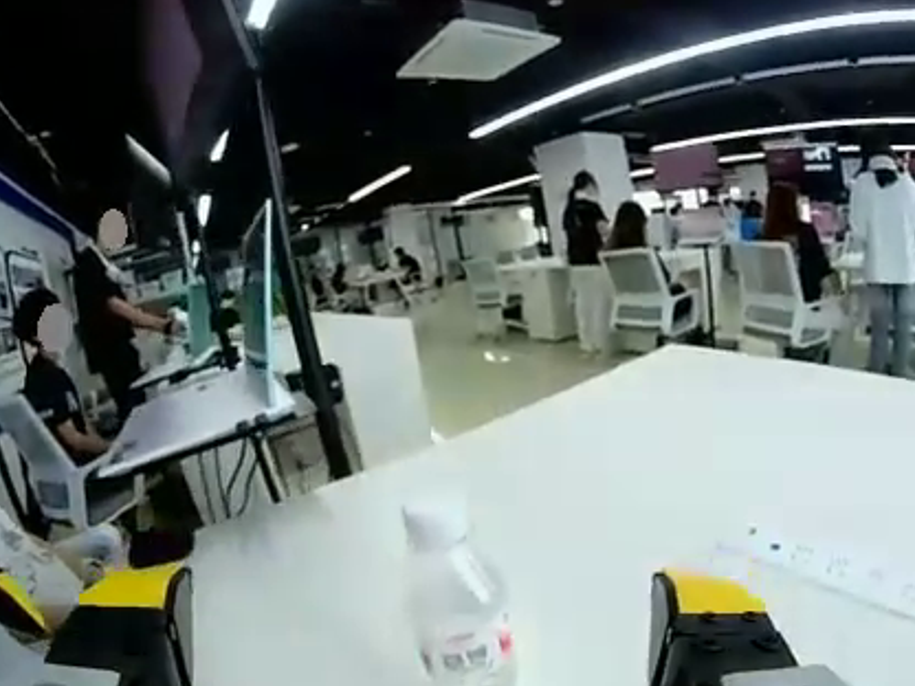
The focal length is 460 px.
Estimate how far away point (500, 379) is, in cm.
343.6
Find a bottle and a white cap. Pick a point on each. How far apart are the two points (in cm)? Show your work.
Bottle: pixel (456, 585), depth ~ 22.4 cm
White cap: pixel (436, 519), depth ~ 22.0 cm
Difference across the image ~ 4.0 cm
Depth difference = 22.4 - 22.0 = 0.4 cm
Straight-line distance = sqrt(difference across the image**2 + depth difference**2) = sqrt(4.0**2 + 0.4**2) = 4.0 cm
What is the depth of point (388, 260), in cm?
513.7
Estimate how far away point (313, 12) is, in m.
2.187
